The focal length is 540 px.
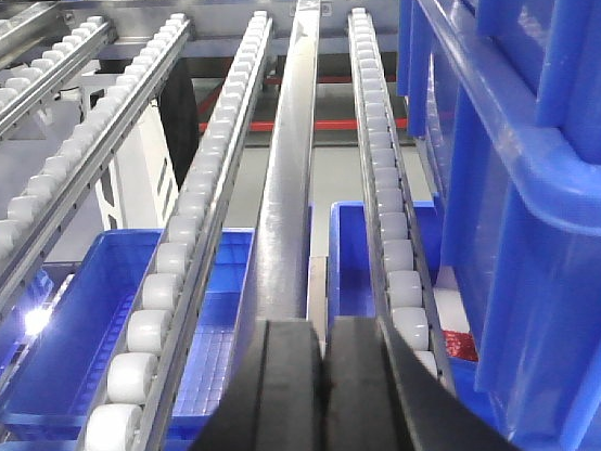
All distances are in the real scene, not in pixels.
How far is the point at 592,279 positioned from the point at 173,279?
0.270m

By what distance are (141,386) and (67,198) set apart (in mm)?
274

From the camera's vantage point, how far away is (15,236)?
0.452 meters

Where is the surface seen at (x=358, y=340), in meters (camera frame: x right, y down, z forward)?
(0.011, 0.022, 0.104)

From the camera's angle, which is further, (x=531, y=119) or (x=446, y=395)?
(x=531, y=119)

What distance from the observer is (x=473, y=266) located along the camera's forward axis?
1.101ft

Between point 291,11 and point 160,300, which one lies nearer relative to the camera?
point 160,300

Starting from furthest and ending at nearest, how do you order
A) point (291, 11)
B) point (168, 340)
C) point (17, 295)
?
point (291, 11) → point (17, 295) → point (168, 340)

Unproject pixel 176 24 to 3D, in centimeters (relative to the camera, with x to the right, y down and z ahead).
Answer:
(-21.4, -34.8, 91.9)

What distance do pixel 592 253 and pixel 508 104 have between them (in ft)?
0.217

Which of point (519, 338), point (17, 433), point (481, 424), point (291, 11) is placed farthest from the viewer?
point (291, 11)

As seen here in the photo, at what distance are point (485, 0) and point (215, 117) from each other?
0.403m

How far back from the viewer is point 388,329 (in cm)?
10.8

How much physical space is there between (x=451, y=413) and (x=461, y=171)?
0.273 m

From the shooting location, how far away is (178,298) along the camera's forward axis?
37.7 cm

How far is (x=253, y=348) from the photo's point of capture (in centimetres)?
10.4

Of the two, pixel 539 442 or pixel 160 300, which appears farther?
pixel 160 300

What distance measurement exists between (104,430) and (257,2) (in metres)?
0.809

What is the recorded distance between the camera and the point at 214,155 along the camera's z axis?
552 mm

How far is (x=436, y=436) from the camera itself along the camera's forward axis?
7.3 cm

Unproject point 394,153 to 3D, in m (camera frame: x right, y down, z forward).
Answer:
(0.094, -0.073, 0.530)

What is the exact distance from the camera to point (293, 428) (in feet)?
0.264

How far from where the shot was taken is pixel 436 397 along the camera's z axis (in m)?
0.084
